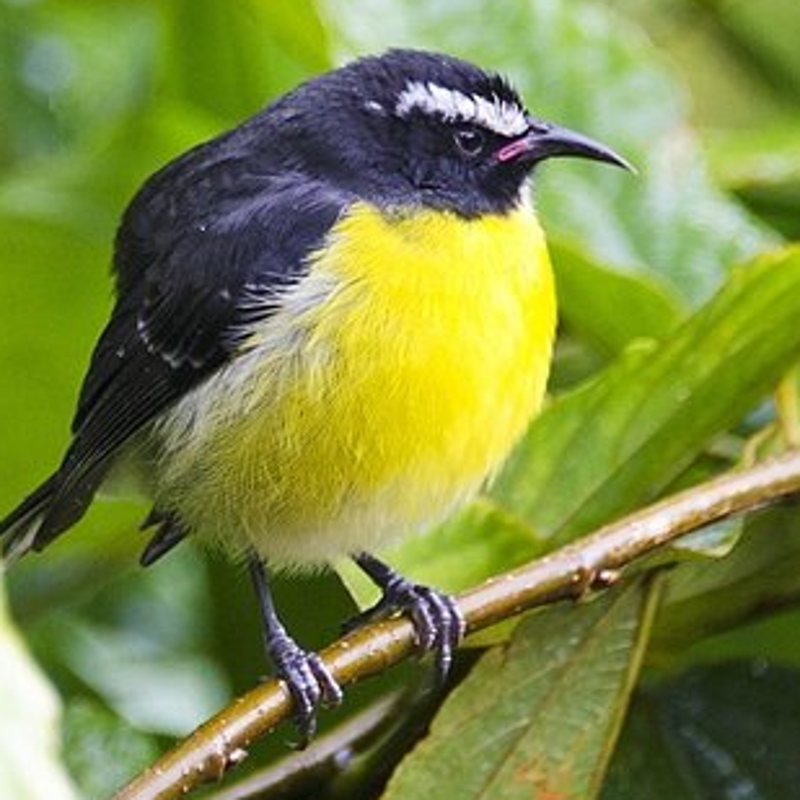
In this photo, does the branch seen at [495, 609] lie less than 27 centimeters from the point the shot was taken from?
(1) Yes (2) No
2
